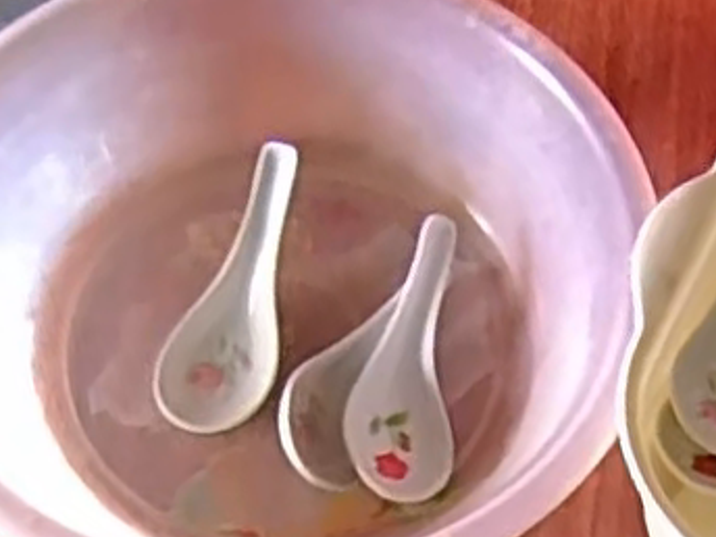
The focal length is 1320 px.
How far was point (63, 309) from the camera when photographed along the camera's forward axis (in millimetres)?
571

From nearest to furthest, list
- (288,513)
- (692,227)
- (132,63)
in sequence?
(692,227) → (288,513) → (132,63)

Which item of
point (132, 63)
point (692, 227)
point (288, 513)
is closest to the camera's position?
point (692, 227)

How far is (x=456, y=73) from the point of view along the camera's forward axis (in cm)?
57.1

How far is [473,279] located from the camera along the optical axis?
58.0 cm

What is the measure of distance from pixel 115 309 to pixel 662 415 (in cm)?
23.6

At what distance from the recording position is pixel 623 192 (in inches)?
19.97

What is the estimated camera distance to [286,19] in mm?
583

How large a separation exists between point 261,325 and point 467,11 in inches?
6.22

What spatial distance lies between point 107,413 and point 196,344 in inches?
1.77

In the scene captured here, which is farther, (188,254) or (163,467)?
(188,254)

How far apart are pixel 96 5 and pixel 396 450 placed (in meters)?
0.219

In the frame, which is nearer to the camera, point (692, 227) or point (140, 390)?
point (692, 227)

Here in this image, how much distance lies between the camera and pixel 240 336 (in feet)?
1.827

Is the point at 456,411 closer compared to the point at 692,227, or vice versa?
the point at 692,227

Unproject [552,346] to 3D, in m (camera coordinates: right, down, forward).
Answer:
(0.080, 0.032, 0.537)

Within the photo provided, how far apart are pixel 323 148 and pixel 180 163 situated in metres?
0.065

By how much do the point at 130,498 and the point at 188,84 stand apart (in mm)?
185

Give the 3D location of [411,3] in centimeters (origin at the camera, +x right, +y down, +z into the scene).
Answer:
(2.3, -11.3, 56.6)

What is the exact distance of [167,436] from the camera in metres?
0.538

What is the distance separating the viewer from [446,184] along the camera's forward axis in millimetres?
595

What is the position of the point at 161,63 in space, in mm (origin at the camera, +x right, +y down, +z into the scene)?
(-84, -88, 581)

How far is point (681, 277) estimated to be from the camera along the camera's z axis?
47.0 cm
